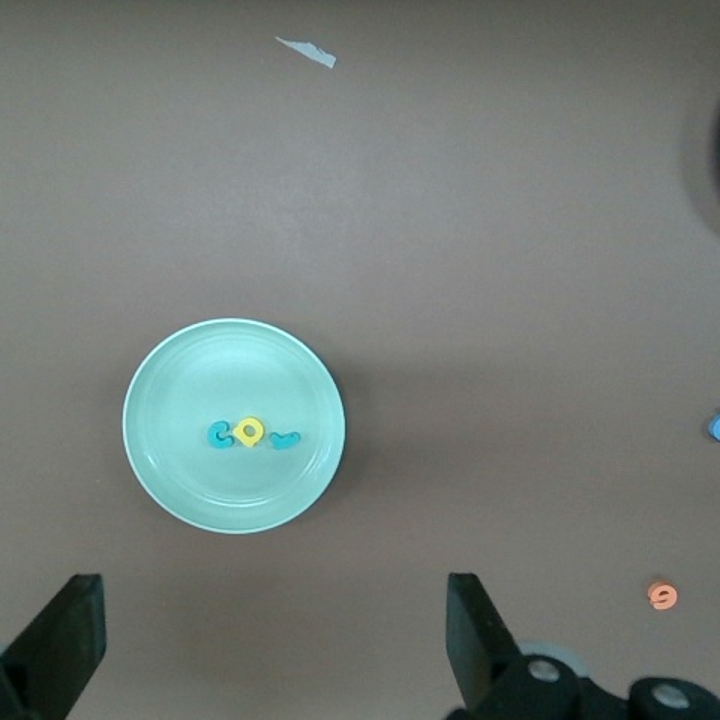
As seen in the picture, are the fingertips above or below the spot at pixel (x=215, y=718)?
Above
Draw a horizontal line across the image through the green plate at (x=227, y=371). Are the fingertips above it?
No
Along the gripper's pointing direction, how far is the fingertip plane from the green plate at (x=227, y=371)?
369 mm
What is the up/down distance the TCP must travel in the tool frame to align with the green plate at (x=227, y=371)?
Up by 26 mm
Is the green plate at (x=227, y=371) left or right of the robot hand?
Left
